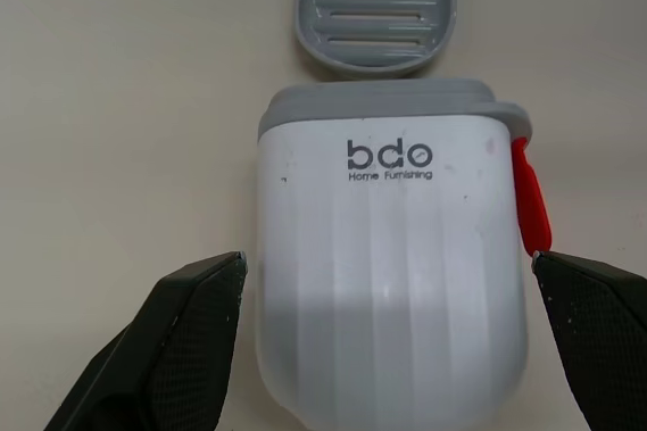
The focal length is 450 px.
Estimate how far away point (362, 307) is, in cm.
9.4
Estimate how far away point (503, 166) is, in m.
0.104
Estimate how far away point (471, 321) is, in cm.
9.3
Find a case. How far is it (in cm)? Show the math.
Position in the image: (389, 300)
Edge pixels: (256, 260), (521, 260)
Size in pixels = 521 - 256 = 265 px
True size ≈ 6.0 cm
Distance from the camera = focal length * true size / size in pixels = 450 * 6.0 / 265 = 10.2 cm
